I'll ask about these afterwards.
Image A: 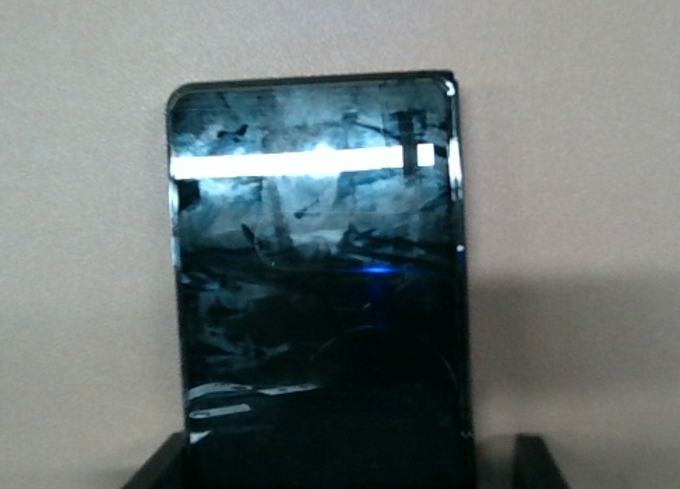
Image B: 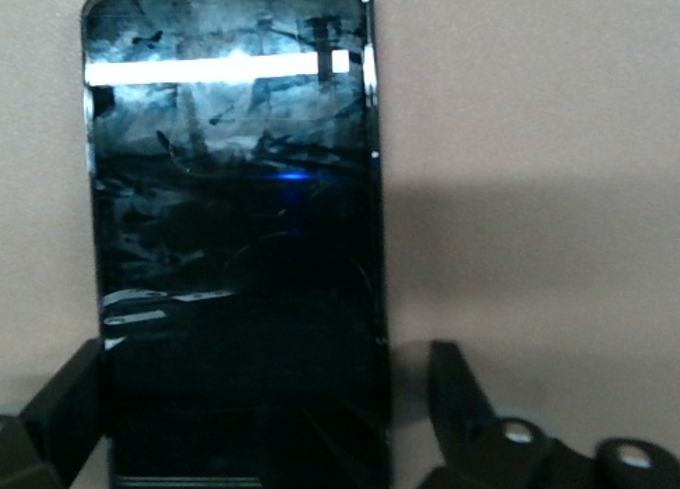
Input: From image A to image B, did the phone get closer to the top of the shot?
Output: yes
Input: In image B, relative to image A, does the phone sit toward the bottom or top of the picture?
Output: top
